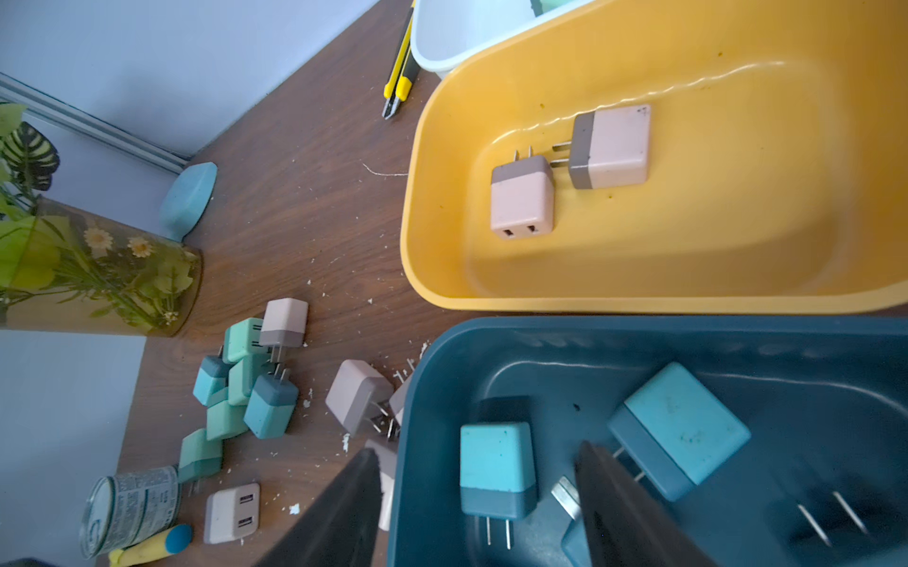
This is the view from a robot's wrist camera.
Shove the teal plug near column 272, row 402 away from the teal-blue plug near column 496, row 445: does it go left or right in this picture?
left

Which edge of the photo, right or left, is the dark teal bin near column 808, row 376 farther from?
left

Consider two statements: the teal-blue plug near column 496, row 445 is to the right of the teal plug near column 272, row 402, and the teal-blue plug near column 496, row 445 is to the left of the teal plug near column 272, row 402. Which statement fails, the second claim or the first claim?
the second claim

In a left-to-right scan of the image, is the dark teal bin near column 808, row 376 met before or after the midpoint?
after

